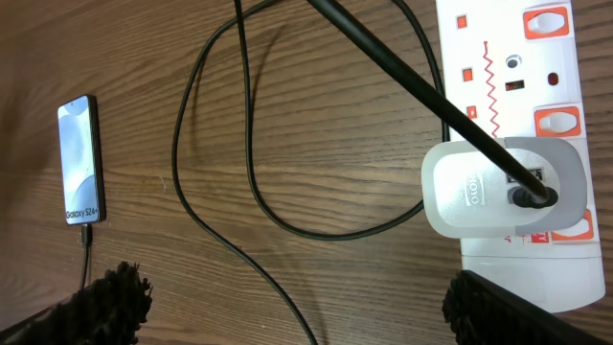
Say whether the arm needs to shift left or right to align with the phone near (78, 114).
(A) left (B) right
A
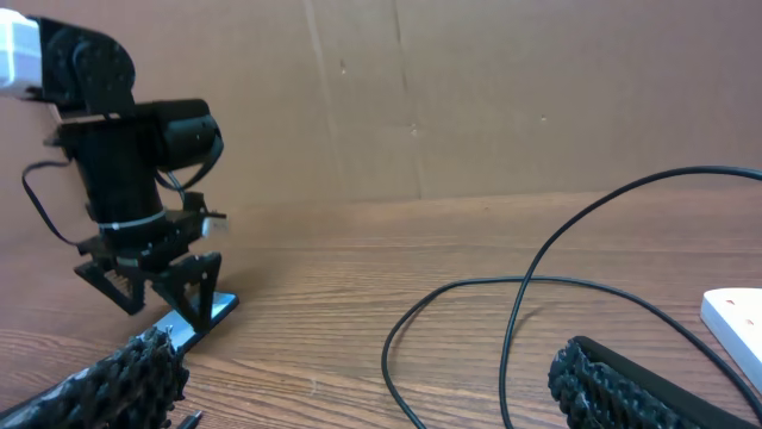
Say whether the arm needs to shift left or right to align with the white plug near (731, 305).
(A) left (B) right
B
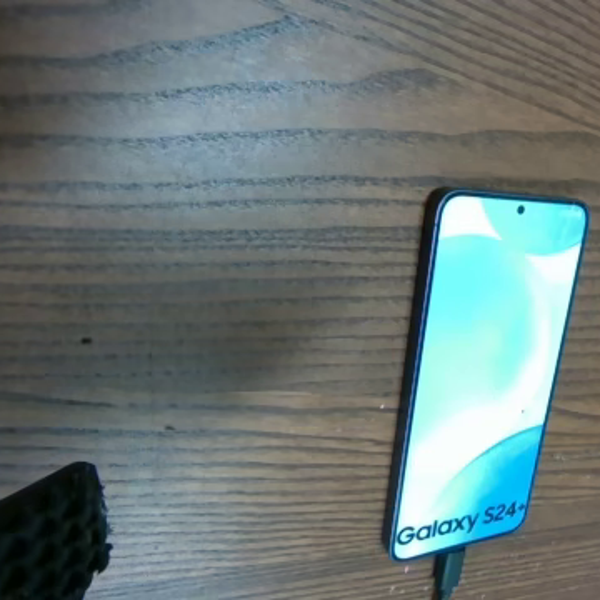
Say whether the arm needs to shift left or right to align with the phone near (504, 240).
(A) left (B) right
B
